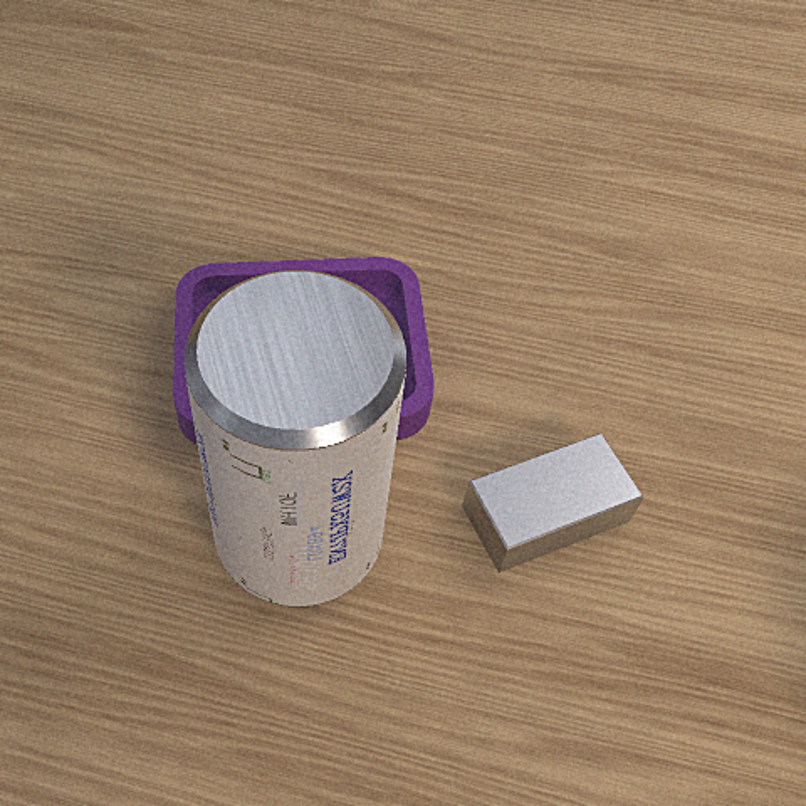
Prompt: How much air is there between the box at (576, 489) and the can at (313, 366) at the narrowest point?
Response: About 0.033 meters.

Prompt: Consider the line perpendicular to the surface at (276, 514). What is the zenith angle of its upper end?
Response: About 90°.

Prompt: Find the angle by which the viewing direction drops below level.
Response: About 56°.

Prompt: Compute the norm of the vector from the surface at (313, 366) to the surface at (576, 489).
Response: About 0.143 meters.

